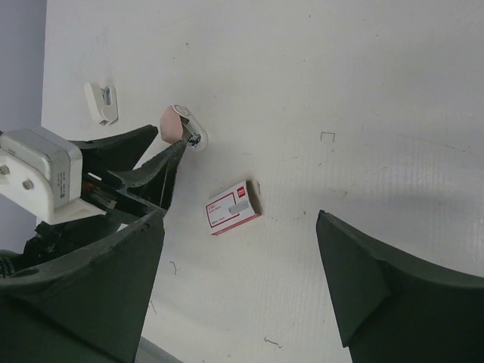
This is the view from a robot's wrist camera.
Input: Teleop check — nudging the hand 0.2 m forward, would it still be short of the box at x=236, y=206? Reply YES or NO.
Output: NO
